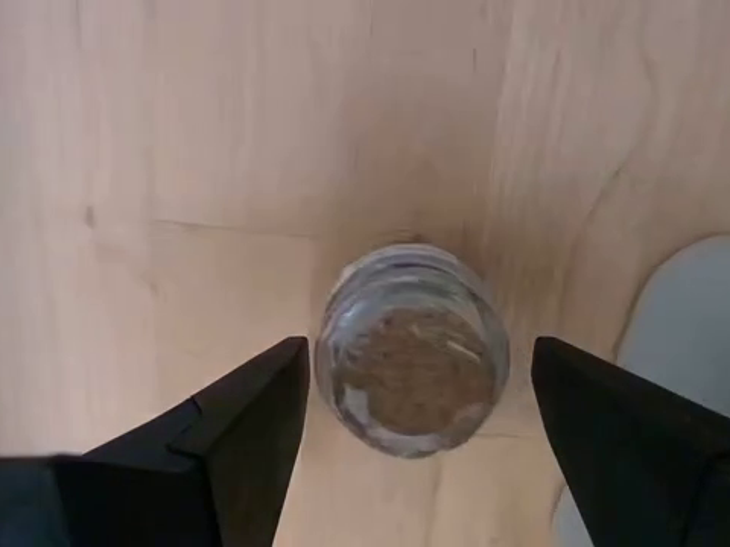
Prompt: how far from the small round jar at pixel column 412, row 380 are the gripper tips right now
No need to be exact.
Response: Around 12 millimetres.

